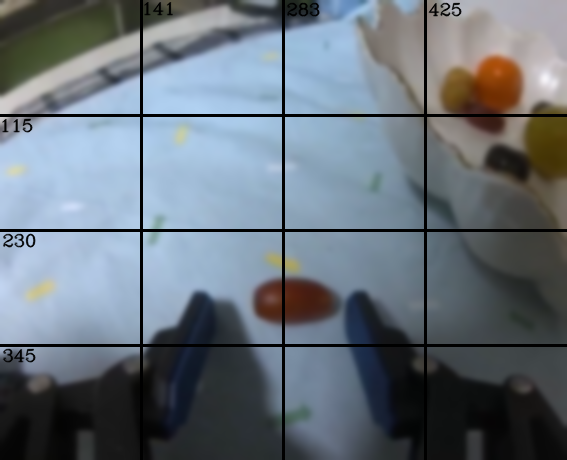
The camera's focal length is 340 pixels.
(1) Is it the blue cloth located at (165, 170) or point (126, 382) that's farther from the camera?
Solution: blue cloth located at (165, 170)
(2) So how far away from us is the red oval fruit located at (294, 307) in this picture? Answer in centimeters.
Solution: 12.2
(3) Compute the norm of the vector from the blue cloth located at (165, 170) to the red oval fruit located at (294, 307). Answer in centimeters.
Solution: 10.1
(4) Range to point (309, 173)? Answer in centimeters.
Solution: 17.3
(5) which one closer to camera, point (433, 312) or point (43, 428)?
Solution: point (43, 428)
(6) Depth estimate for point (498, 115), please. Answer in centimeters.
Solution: 19.5
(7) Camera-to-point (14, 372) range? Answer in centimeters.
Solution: 9.9
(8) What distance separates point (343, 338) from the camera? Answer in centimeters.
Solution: 12.3
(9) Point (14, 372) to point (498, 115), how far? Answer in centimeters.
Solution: 31.3
